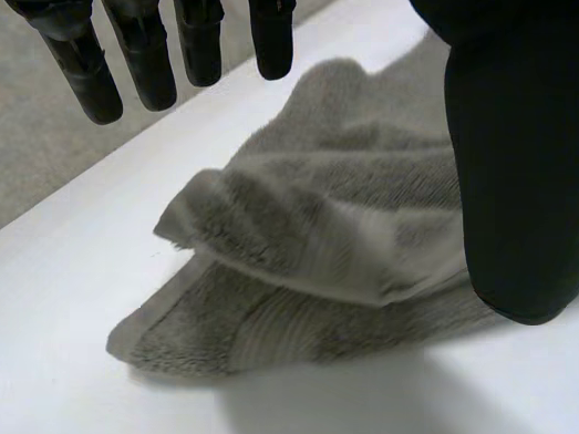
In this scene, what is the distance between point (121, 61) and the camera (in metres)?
0.638

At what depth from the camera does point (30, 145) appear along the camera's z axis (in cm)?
62.4

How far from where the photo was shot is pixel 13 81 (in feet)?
1.931

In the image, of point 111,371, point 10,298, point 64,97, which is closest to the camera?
point 111,371

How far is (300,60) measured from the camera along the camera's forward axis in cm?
62.2

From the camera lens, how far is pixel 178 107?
683mm

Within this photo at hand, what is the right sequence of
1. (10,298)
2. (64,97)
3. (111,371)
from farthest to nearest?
(64,97)
(10,298)
(111,371)

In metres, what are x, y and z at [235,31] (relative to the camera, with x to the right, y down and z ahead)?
(-0.088, -0.299, 0.700)

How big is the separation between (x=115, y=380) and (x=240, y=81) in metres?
0.479

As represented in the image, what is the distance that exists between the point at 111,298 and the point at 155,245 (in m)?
0.066

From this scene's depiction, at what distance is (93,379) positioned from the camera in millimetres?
305

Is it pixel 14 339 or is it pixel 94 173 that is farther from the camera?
pixel 94 173

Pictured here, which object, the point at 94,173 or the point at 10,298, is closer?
the point at 10,298

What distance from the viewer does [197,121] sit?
0.610m

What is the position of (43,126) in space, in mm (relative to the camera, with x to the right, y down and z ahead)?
(-357, -131, 624)

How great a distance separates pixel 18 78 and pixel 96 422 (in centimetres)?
51.6

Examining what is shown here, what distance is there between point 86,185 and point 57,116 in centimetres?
11.6

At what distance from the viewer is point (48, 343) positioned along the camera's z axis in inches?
14.10

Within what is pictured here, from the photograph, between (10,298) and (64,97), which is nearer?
(10,298)

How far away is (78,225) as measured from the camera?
514 millimetres

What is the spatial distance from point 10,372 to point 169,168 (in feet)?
0.902

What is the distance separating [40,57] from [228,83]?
0.261m

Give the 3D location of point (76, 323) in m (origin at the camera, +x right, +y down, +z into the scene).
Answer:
(-0.181, 0.091, 0.365)
